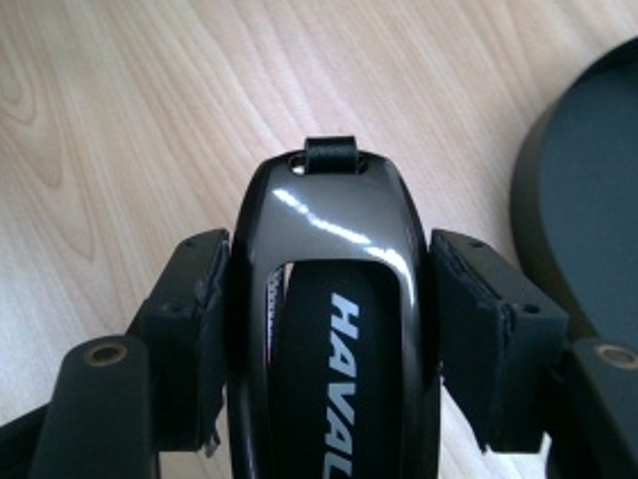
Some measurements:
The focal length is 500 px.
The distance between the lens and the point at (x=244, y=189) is 0.225 meters.
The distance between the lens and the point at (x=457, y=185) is 0.227 meters.
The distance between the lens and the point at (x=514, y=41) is 0.242 meters.
